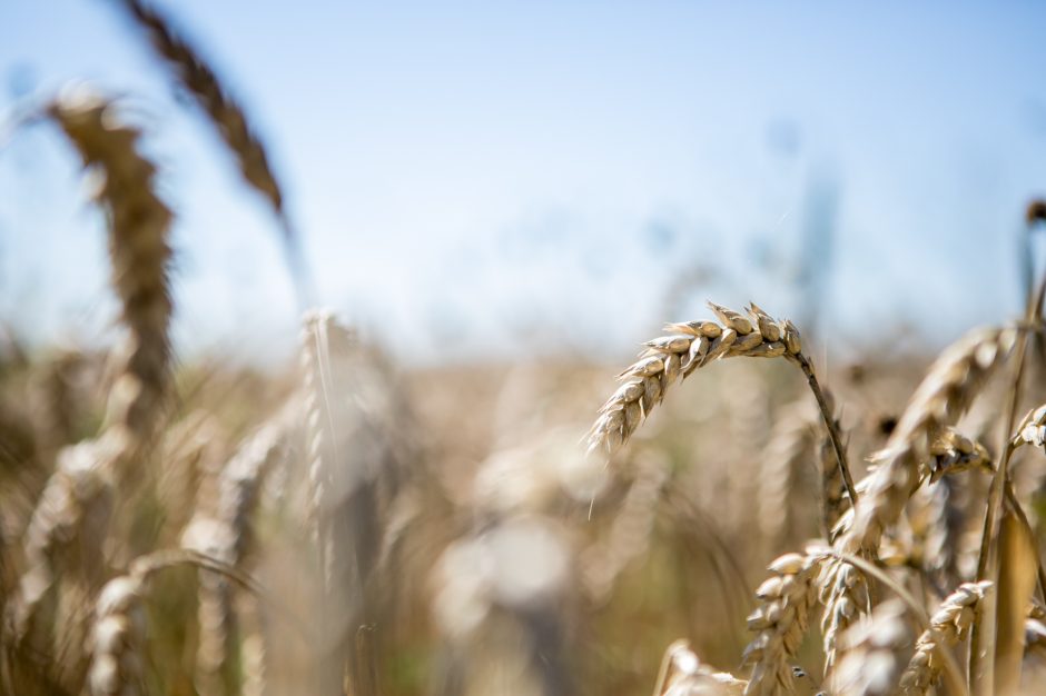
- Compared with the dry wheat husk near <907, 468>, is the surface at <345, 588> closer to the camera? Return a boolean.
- false
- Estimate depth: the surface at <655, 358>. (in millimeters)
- 274 millimetres
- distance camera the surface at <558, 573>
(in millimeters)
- 211 millimetres
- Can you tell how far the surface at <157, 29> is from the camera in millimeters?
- 301 millimetres
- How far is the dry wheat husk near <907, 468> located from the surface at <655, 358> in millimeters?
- 72 millimetres
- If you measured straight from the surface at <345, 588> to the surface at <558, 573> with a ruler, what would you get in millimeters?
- 105 millimetres
